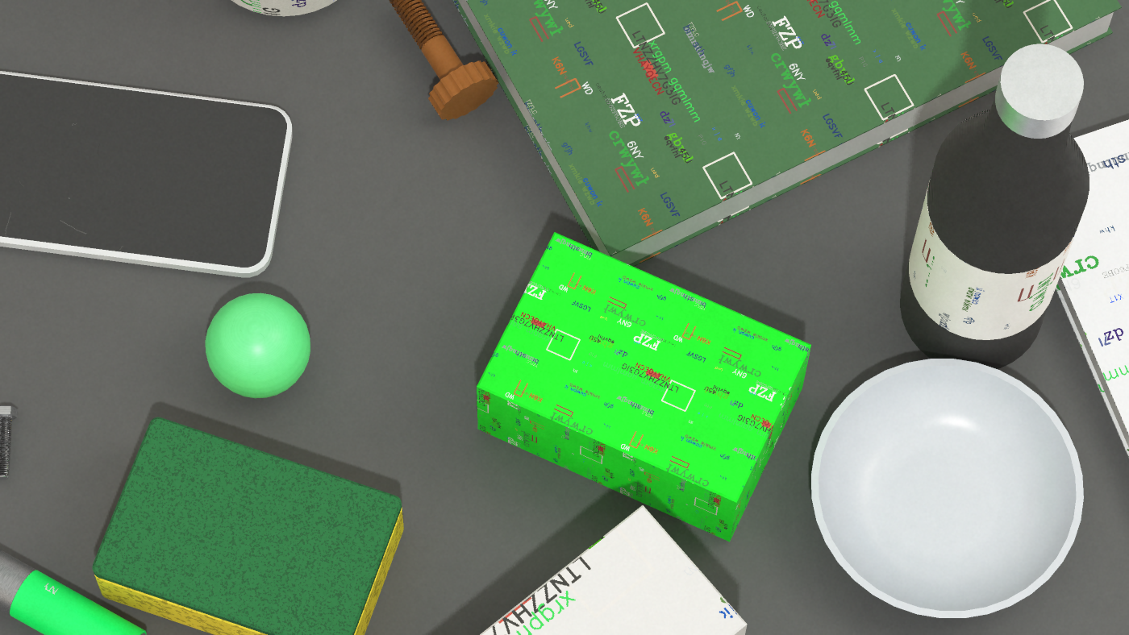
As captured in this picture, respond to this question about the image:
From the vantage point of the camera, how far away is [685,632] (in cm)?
147.4

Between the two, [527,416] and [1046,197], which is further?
[527,416]

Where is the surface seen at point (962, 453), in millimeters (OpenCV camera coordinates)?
(163, 56, 1580)

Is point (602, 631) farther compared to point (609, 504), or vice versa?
point (609, 504)

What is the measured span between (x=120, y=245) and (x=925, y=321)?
1.096 ft

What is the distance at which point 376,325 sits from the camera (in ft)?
5.25

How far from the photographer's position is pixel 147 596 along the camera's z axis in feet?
5.02

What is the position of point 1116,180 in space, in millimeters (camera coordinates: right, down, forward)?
(230, -57, 1610)

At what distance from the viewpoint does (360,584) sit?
1524 mm

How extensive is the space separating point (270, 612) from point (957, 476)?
28.6 cm

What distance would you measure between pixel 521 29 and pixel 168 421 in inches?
8.92

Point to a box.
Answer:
[641,386]

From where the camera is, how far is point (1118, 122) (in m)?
1.64

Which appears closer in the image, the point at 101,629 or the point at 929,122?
the point at 101,629

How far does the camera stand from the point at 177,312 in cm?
160.2

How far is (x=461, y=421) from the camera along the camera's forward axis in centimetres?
158.7

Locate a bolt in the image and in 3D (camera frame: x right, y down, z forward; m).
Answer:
(5, 437), at (-0.228, 0.049, 1.576)

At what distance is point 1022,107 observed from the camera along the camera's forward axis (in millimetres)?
1386

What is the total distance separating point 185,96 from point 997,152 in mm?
379
